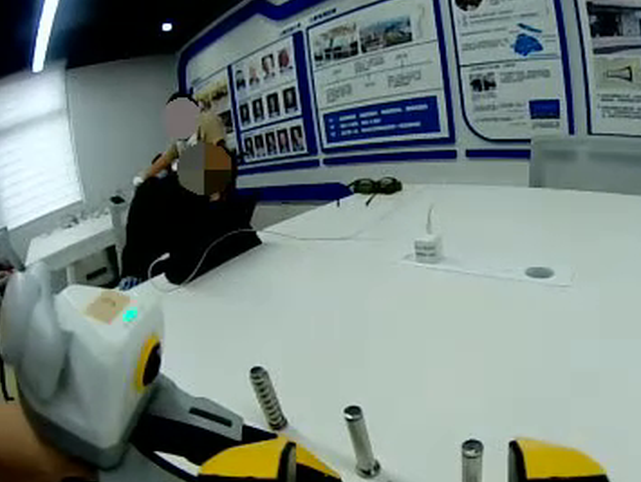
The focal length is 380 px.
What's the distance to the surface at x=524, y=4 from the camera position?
Around 63.5 in

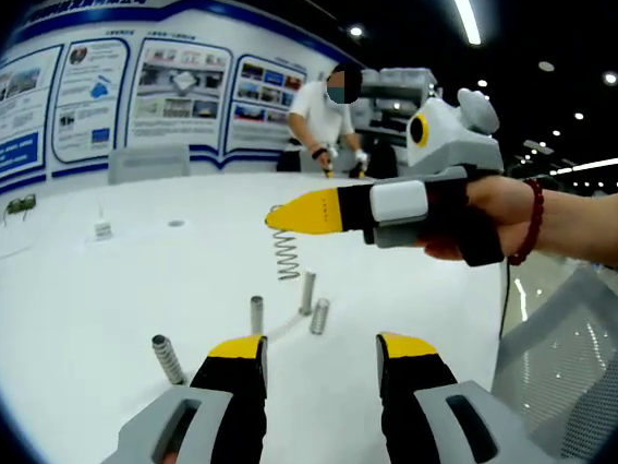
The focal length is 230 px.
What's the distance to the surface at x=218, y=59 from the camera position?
Around 65.0 in

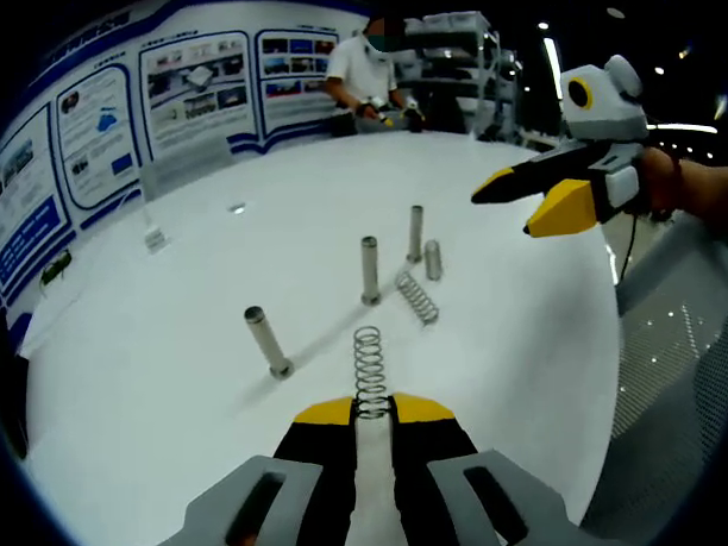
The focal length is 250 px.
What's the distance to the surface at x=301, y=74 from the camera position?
Around 71.8 in

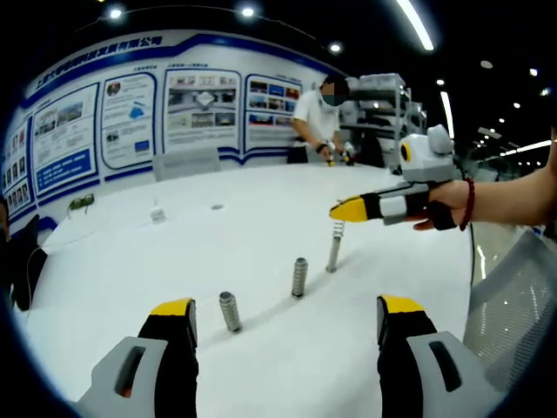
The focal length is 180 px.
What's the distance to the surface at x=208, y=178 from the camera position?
Around 34.1 in

